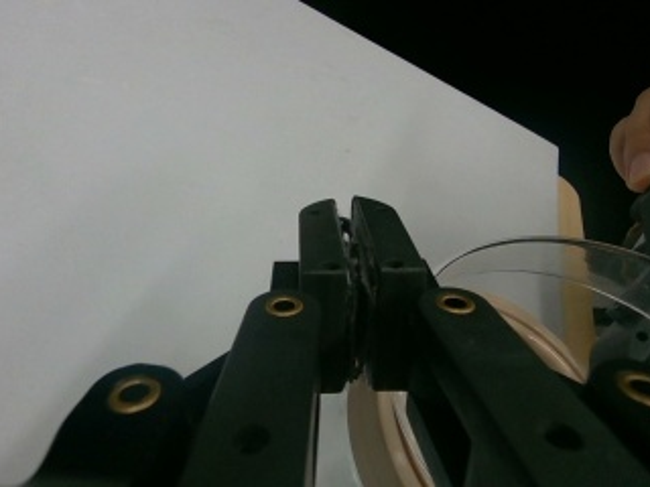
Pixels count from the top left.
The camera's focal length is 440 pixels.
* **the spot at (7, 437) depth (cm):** 14.4
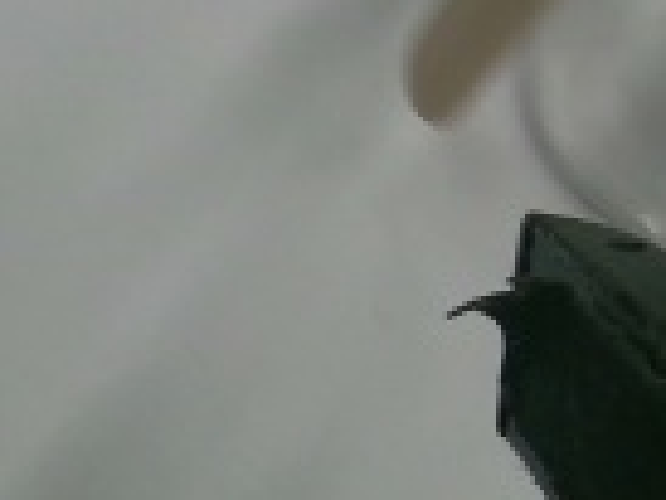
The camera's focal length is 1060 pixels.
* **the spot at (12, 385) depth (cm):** 17.3
